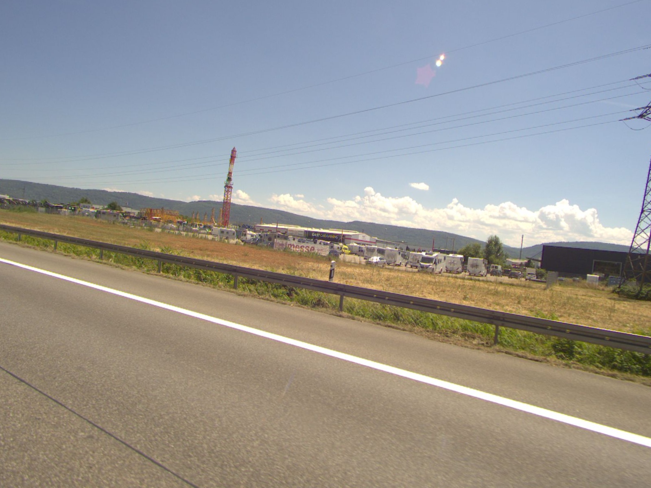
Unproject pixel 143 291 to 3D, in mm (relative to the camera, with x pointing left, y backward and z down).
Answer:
(4526, -10176, 1154)

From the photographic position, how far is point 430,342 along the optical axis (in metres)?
8.19

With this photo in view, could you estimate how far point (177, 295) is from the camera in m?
10.3

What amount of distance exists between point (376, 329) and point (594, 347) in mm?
5132

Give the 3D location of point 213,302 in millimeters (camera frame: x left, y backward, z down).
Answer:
(2758, -10016, 1392)

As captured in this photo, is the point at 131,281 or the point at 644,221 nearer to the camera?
the point at 131,281

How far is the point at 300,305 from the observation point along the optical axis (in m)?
11.1

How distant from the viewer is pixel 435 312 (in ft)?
30.3

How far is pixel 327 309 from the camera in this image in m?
11.0

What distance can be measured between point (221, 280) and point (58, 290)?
718cm

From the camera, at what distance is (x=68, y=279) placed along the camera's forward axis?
11.0m

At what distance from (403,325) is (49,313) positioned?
23.7ft

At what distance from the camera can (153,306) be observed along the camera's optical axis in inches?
322

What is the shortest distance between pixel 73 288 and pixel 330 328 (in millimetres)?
6037

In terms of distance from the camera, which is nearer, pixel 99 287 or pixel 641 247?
pixel 99 287

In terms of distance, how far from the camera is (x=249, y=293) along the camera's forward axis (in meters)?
12.3

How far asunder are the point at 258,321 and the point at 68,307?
3348 mm

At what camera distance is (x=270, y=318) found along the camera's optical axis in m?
8.52

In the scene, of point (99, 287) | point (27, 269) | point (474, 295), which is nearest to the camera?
point (99, 287)

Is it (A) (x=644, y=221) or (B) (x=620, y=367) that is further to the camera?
(A) (x=644, y=221)

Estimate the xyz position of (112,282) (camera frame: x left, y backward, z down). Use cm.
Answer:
(579, -1114, 101)

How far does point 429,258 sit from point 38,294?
164 feet

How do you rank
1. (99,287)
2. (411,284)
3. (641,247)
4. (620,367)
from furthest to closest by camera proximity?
(641,247), (411,284), (99,287), (620,367)
